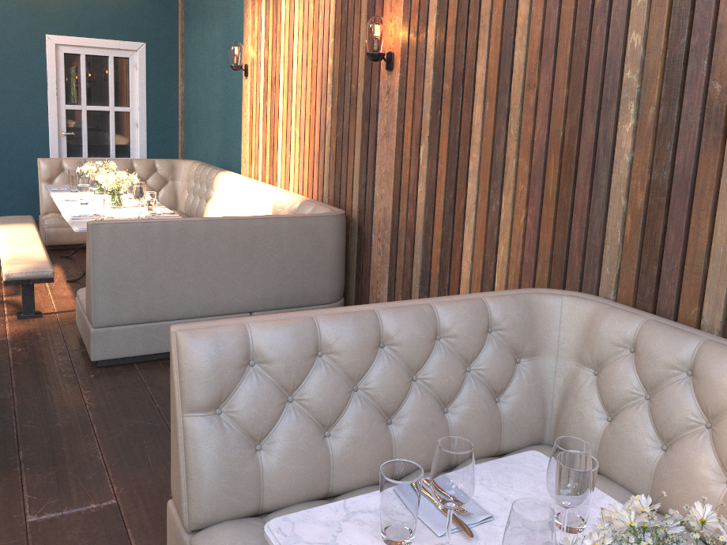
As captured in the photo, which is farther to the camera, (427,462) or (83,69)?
(83,69)

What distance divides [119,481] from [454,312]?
5.09 feet

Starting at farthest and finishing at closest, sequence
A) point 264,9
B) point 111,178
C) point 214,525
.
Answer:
point 264,9 → point 111,178 → point 214,525

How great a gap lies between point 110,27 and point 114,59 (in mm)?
387

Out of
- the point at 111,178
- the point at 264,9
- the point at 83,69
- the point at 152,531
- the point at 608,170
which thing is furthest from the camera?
the point at 83,69

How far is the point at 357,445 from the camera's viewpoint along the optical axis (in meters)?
2.37

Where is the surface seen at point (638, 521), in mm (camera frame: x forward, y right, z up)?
(1142, 443, -400)

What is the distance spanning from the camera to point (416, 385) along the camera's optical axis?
8.29 feet

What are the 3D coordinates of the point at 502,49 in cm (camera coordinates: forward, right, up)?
(334, 67, 108)

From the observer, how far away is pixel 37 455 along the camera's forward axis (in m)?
3.11

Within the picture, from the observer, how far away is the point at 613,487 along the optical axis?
243 centimetres

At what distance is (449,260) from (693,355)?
1684 mm

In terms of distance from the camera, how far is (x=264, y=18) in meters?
6.10

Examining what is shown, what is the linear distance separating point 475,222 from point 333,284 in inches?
53.2

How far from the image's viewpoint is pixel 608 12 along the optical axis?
2.76 meters

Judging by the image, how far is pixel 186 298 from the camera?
422 centimetres

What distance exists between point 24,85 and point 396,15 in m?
5.80

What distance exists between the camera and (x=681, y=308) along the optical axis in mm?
2574

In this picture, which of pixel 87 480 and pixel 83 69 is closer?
pixel 87 480

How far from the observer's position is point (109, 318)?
13.3 ft

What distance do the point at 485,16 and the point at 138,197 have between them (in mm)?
2846

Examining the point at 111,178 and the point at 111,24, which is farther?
the point at 111,24

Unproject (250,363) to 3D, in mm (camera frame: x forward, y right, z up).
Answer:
(2260, -362, -291)
